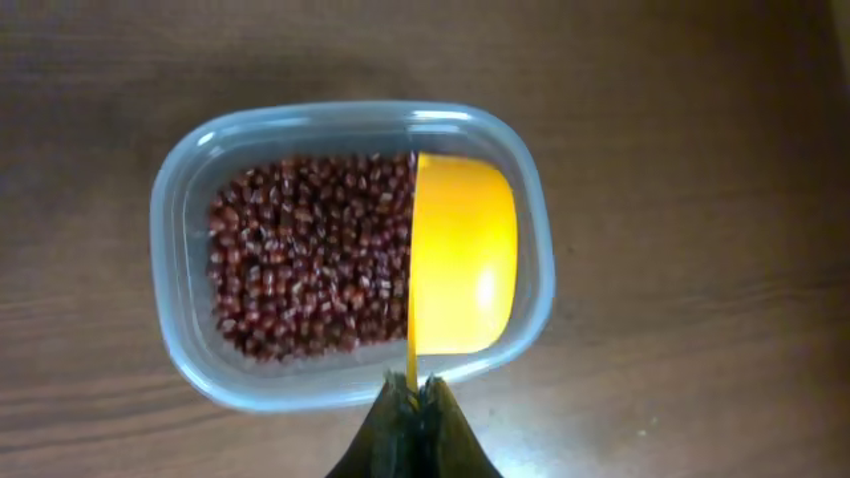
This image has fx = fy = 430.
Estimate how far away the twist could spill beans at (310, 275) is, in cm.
19.4
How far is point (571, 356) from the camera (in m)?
0.275
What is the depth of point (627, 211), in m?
0.300
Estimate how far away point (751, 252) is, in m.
0.327
